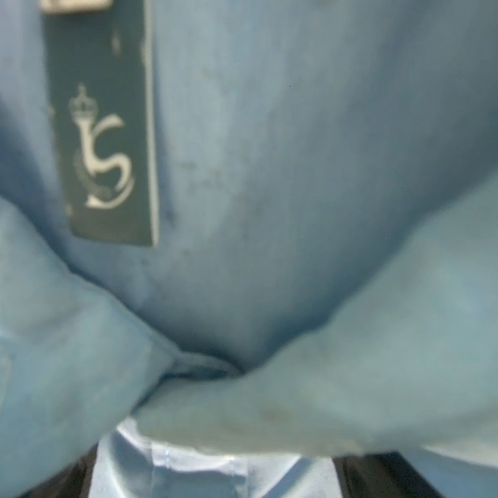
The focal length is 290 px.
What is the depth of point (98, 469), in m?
0.114
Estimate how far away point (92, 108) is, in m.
0.065
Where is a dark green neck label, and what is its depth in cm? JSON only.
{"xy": [107, 131], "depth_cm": 6.7}
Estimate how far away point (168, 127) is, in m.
0.067
